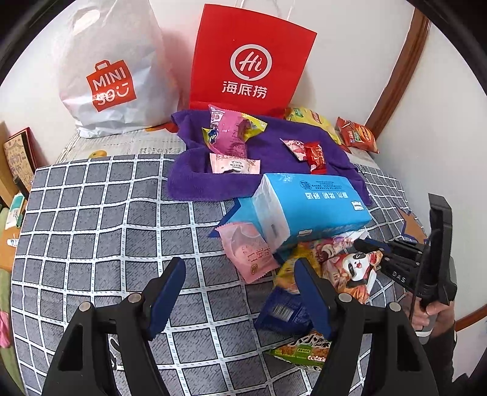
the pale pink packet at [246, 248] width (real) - 1.7 in
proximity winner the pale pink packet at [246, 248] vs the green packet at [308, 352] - the green packet
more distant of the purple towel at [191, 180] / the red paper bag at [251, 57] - the red paper bag
